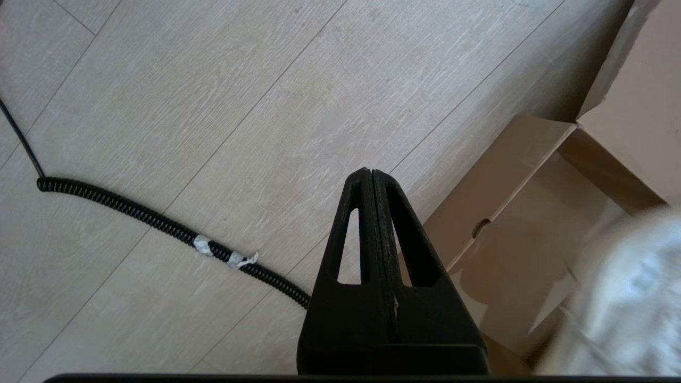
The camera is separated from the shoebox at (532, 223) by 20.8 inches.
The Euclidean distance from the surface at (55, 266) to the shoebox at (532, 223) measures 30.3 inches.
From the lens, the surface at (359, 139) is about 19.1 inches away.
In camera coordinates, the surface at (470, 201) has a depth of 18.0 inches.
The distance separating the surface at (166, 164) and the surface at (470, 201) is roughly 16.9 inches.
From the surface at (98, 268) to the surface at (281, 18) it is 19.2 inches.
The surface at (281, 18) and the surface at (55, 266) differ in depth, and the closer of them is the surface at (281, 18).
